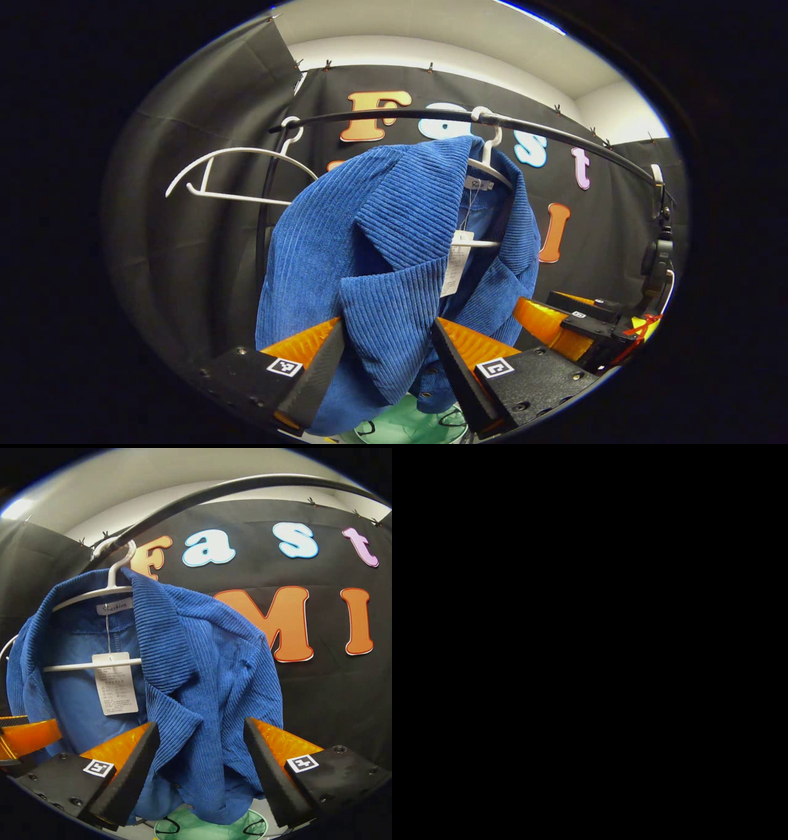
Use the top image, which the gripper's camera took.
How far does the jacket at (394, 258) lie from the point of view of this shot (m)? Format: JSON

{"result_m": 0.126}

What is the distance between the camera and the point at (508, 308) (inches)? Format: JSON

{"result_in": 8.1}

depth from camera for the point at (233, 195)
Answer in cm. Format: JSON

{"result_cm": 21.7}

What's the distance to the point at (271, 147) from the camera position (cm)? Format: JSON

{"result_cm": 63.7}

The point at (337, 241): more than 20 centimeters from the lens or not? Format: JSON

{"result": false}

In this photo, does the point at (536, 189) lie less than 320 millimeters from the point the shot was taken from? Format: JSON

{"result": false}

